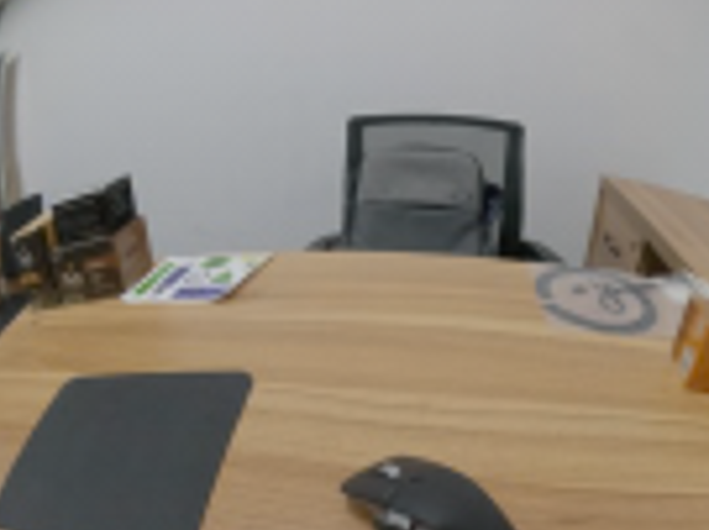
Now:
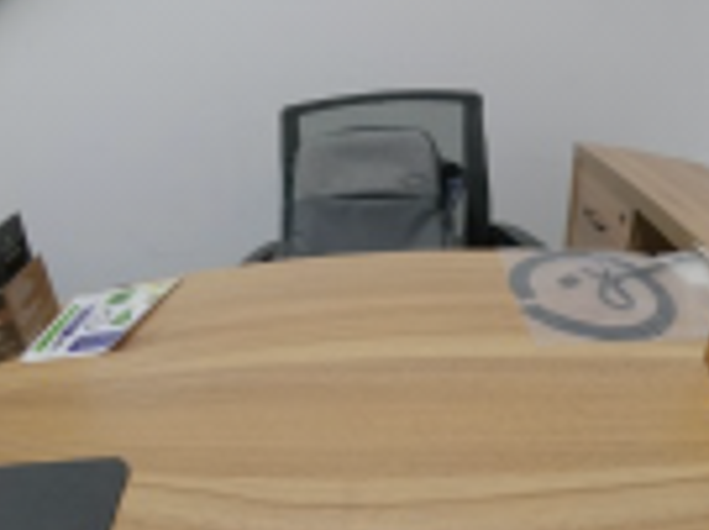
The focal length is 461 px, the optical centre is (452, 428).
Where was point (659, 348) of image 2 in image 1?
[638, 340]
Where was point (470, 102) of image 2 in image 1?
[513, 132]
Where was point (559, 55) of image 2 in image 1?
[595, 90]
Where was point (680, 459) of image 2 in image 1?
[641, 407]
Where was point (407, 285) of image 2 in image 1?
[459, 281]
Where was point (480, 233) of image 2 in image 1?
[510, 246]
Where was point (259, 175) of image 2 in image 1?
[312, 172]
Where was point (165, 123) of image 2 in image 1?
[227, 111]
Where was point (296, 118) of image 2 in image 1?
[361, 128]
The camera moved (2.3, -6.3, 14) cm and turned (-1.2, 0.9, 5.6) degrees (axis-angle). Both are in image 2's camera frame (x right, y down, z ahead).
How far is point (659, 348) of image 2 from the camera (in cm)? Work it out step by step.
Same point in image 1: (638, 340)
Lens distortion: too large to triangulate
Depth ~ 34.2 cm
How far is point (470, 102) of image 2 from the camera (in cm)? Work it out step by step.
Same point in image 1: (513, 132)
Lens distortion: too large to triangulate
Depth ~ 78.2 cm
